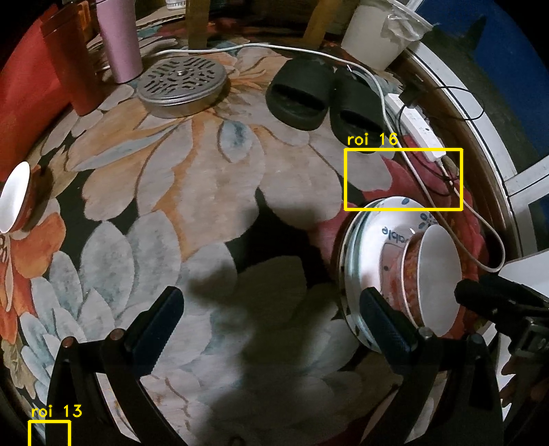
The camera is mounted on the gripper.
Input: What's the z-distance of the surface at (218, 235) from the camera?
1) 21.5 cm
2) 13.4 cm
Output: 1) 21.5 cm
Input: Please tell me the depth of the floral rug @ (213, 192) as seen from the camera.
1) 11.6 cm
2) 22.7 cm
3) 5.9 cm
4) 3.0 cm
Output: 2) 22.7 cm
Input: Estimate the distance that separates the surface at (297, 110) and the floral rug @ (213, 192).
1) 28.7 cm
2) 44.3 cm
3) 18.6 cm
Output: 3) 18.6 cm
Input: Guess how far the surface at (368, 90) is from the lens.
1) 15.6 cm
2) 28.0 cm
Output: 2) 28.0 cm
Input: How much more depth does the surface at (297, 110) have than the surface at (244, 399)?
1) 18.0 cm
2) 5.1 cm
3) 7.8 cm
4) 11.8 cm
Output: 4) 11.8 cm
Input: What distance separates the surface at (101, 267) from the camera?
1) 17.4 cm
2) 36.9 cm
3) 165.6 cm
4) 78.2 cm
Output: 1) 17.4 cm
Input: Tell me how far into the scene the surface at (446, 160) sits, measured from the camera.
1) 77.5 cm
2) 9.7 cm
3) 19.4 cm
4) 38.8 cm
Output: 4) 38.8 cm
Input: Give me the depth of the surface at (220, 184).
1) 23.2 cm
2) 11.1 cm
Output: 1) 23.2 cm
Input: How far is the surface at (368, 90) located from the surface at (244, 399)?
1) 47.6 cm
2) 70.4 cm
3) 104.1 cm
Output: 1) 47.6 cm
